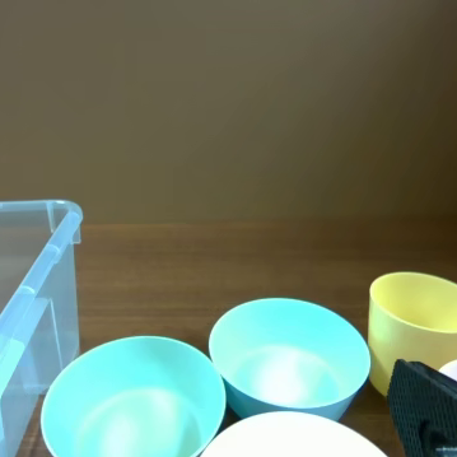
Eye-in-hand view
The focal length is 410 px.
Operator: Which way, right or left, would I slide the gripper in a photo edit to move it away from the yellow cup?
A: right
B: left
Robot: B: left
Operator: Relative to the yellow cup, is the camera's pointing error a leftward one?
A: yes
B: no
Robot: A: yes
